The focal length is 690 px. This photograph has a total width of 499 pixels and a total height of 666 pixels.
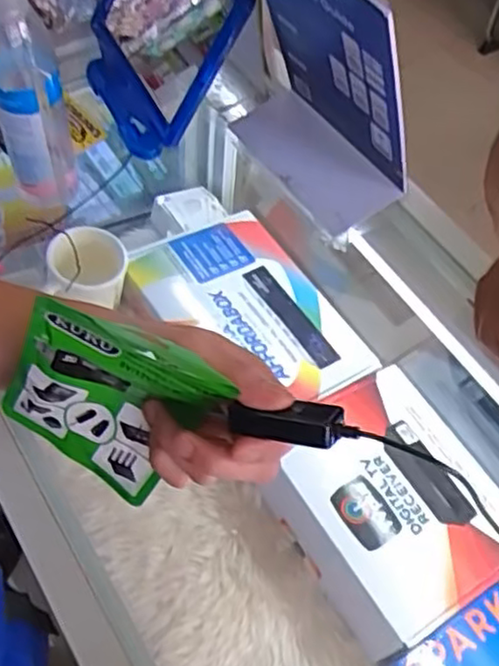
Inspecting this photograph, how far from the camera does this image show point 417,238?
56.6cm

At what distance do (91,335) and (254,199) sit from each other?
0.57 metres

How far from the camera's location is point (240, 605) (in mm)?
610

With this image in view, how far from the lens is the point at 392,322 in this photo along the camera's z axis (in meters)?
0.76

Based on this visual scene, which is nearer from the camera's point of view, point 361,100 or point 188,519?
point 361,100

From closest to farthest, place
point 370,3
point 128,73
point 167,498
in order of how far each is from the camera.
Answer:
point 370,3, point 128,73, point 167,498

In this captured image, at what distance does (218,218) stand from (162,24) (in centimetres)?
23.0

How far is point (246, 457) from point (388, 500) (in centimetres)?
33.9

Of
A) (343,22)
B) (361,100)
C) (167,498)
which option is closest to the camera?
(343,22)

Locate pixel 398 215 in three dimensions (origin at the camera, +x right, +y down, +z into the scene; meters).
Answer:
(0.122, -0.097, 0.573)

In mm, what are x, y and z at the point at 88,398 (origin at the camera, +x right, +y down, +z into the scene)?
(-90, 36, 381)

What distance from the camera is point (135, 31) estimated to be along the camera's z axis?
0.67 meters

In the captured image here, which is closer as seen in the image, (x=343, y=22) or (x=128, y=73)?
(x=343, y=22)

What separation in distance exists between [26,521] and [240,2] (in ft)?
1.27

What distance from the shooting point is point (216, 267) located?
79.0 cm

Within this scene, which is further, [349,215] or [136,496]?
[349,215]

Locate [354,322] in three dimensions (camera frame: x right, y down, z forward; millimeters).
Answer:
(115, -12, 759)

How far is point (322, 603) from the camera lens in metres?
0.63

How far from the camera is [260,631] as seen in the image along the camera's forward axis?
602 mm

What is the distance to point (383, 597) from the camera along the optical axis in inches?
23.02

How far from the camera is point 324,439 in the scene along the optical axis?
31.2cm

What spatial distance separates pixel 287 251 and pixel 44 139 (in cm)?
38.3

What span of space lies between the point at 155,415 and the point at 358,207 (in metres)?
0.28
